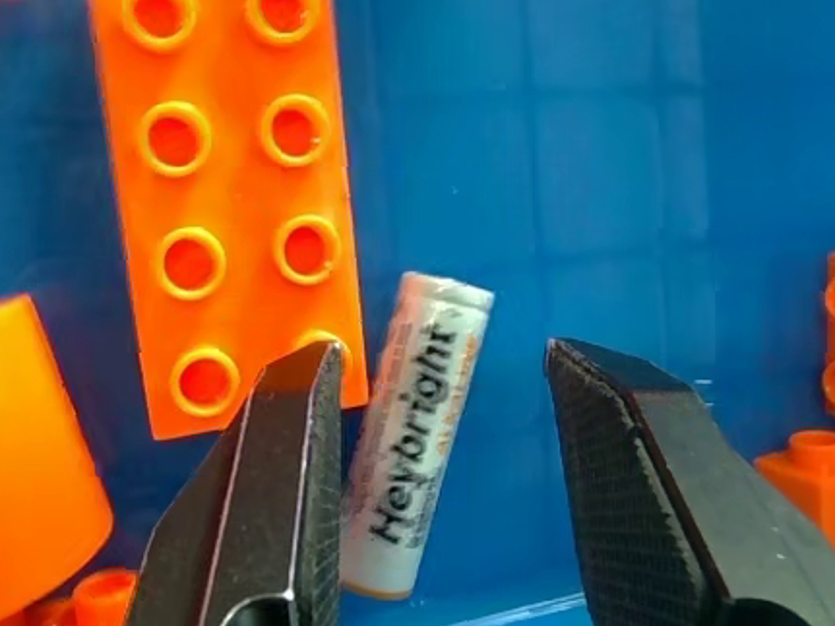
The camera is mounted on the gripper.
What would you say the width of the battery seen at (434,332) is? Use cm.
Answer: 1.3 centimeters.
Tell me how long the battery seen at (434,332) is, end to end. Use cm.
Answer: 5.0 centimeters.
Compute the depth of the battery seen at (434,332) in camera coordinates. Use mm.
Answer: 112 millimeters.
